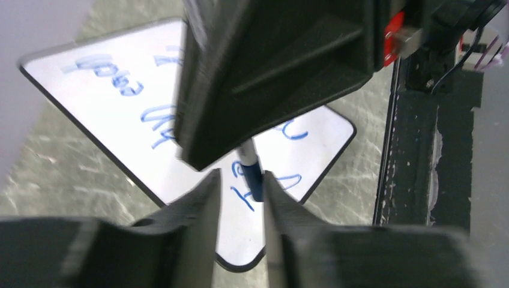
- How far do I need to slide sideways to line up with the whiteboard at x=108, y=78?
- About 8.0 in to the left.
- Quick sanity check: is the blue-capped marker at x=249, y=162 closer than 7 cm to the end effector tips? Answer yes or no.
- yes
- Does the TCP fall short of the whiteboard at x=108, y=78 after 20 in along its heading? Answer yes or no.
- no
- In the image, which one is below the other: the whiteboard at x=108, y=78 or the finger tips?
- In the image, the finger tips are below the whiteboard at x=108, y=78.
